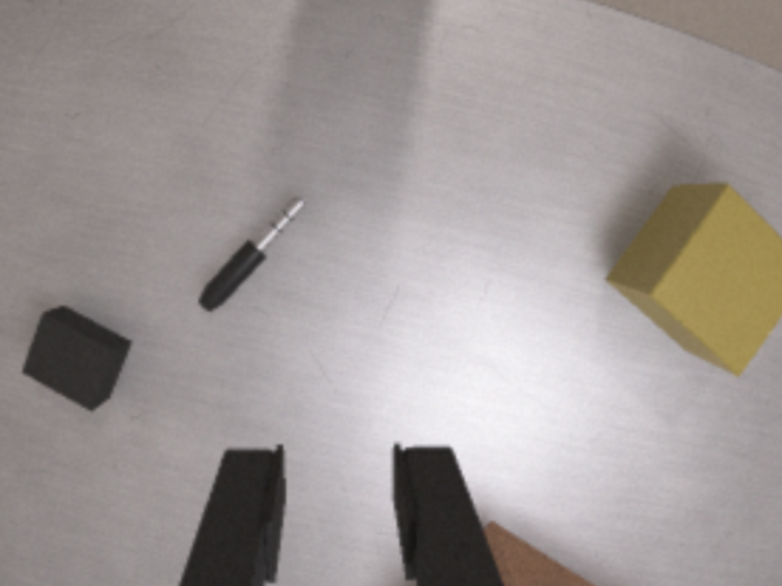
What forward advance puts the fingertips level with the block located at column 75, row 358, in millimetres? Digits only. 193
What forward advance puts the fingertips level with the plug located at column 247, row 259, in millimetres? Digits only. 204
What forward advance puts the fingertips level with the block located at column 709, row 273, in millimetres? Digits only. 149
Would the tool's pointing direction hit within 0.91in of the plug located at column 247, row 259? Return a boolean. False
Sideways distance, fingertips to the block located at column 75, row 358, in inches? 4.7 to the left
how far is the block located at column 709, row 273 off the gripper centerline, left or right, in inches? 5.8 to the right
